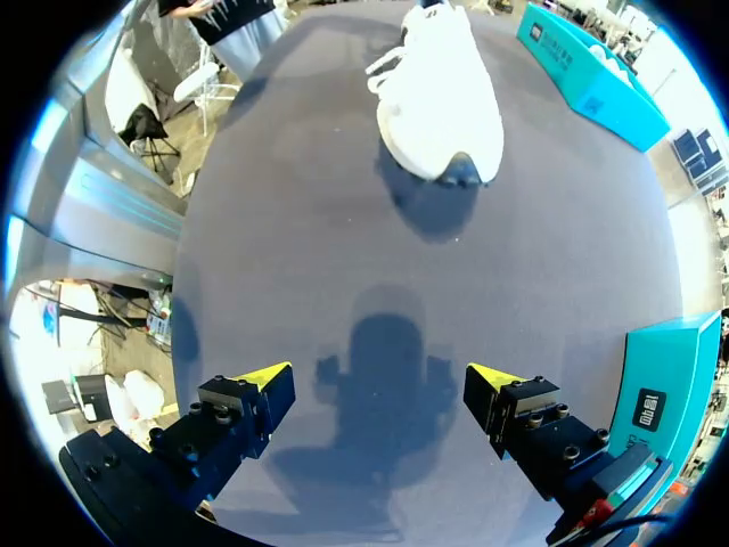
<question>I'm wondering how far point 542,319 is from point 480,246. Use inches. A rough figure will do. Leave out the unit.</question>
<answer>4</answer>
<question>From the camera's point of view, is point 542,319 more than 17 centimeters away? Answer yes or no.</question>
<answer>Yes</answer>
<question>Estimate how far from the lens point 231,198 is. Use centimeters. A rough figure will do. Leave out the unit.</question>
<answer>25</answer>
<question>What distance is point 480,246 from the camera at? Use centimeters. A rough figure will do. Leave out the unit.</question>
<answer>23</answer>
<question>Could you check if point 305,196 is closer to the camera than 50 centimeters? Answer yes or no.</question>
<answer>Yes</answer>
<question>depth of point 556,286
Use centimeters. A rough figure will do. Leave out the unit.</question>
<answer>22</answer>
